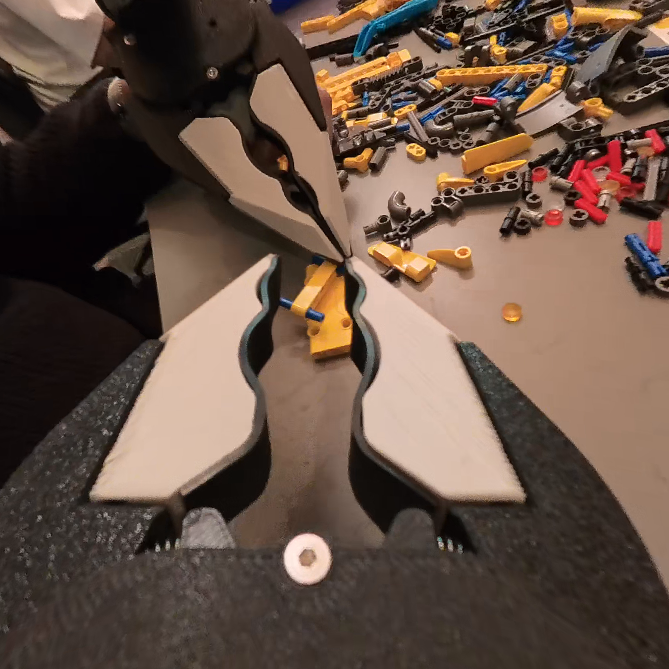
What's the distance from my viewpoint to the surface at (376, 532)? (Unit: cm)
Somewhere near 15.5 cm.

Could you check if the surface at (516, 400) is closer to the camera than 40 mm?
No.

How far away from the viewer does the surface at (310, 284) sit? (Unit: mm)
Around 207 mm.

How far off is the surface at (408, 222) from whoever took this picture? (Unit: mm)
The depth is 222 mm.

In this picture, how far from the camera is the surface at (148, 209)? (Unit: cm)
Maybe 32.3 cm.

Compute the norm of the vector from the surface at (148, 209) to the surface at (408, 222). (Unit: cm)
Somewhere around 22.4 cm.

